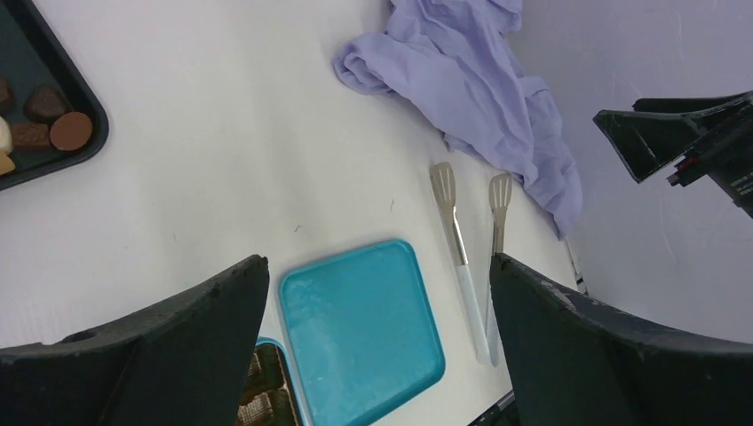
- Tapping the black tray at <35, 61> on its right edge sends it which way, away from the centre or toward the centre of the image?
(A) toward the centre
(B) away from the centre
- B
- Which vertical edge of the picture, right or left, is furthest from the black tray at <35, 61>?
(A) left
(B) right
- B
